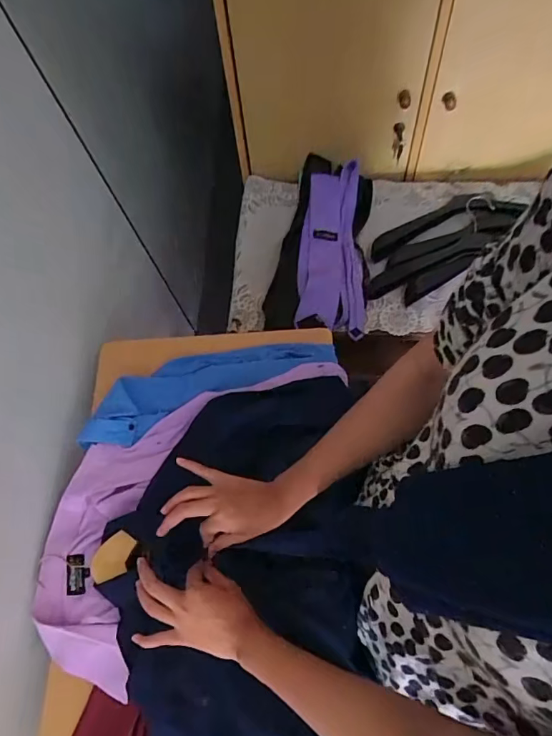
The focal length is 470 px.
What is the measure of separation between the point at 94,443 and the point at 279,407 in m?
0.29

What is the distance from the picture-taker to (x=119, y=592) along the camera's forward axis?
0.58 m

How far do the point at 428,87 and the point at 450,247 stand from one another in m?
0.27

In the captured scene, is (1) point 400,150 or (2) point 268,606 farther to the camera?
(1) point 400,150

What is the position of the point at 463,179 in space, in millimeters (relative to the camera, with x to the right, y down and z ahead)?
(401, -392, 1076)

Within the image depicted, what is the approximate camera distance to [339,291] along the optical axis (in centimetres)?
92.8

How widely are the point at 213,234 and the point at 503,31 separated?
73.8cm

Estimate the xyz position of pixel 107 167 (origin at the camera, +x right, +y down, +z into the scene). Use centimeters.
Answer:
(-35.2, -40.7, 107.1)

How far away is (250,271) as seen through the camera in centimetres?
97.5

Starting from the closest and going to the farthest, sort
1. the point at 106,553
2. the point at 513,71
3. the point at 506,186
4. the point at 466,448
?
the point at 466,448 → the point at 106,553 → the point at 513,71 → the point at 506,186

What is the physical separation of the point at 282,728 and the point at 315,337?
55.3 centimetres

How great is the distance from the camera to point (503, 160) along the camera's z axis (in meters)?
1.06

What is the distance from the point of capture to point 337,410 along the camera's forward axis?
0.68 m

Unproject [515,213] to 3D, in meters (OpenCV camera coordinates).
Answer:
(0.472, -0.295, 0.984)

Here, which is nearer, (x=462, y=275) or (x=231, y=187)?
(x=462, y=275)

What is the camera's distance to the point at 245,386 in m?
0.75

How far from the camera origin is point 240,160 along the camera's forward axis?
3.834 feet

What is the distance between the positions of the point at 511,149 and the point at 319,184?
0.41 metres

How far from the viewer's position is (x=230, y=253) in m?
1.42

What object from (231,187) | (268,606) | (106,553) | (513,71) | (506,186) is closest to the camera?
(268,606)

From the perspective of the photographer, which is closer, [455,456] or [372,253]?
[455,456]

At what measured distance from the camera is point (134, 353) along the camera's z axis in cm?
82.8

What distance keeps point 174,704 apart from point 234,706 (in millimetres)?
73
